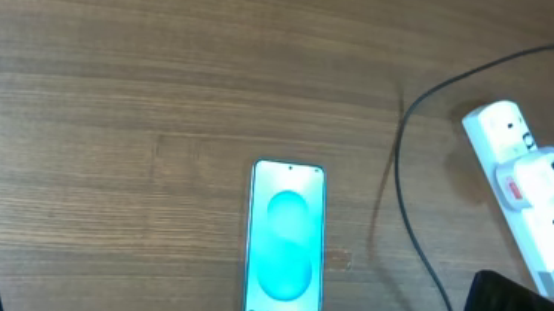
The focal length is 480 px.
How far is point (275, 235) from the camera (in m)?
0.42
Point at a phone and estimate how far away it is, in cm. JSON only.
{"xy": [288, 185], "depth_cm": 43.6}
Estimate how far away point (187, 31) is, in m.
0.45
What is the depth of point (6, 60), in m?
0.40
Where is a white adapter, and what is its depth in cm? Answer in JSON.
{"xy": [529, 185], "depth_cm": 45.7}
